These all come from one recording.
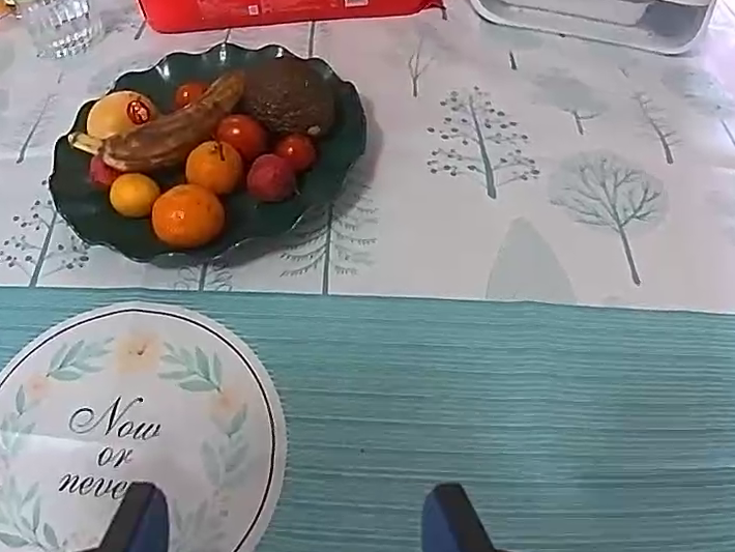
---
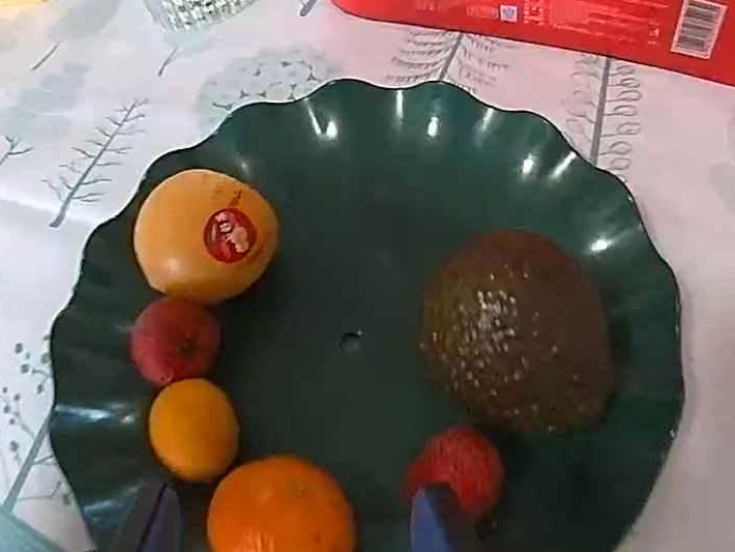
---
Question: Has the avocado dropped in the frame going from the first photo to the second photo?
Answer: yes

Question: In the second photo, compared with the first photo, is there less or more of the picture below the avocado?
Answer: less

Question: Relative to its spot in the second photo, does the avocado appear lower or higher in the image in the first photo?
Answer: higher

